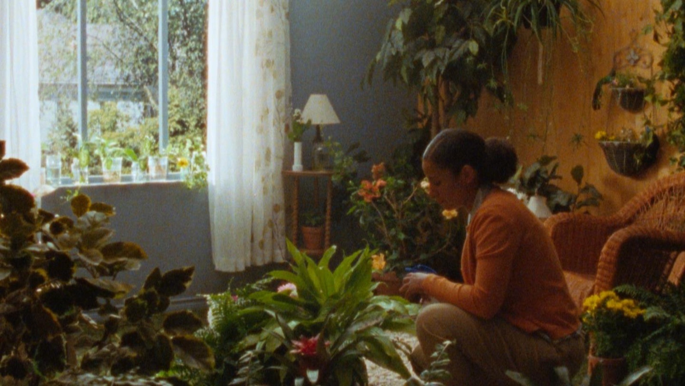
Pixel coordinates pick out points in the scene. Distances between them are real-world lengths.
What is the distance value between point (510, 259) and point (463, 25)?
2857 millimetres

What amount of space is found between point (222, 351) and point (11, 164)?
135cm

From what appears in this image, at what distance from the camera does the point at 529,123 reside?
4902mm

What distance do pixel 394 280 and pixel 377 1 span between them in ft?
6.83

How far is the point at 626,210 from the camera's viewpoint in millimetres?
3881

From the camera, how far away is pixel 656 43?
3898 millimetres

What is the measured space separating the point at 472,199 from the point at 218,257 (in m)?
2.88

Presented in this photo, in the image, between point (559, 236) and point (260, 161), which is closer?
point (559, 236)

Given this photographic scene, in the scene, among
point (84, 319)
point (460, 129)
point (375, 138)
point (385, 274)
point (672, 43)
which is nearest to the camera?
point (84, 319)

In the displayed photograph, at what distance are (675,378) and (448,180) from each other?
43.5 inches

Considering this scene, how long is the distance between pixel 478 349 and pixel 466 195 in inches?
17.8

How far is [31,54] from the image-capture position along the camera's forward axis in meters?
4.21

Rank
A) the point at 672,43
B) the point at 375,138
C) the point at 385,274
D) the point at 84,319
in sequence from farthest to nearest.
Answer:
1. the point at 375,138
2. the point at 385,274
3. the point at 672,43
4. the point at 84,319

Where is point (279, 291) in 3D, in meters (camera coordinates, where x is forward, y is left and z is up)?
(2.60, 0.21, -0.32)

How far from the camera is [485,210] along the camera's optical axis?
226cm

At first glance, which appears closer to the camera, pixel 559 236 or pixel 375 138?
pixel 559 236

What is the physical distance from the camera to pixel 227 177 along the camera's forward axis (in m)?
4.94

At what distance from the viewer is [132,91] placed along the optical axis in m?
4.82

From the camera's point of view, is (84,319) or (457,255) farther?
(457,255)

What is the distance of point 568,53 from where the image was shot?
14.9ft

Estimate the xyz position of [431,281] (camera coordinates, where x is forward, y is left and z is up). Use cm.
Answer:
(240, -27, -27)

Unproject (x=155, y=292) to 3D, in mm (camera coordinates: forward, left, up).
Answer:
(1163, 275, -146)

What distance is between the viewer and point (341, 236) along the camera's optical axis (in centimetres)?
559
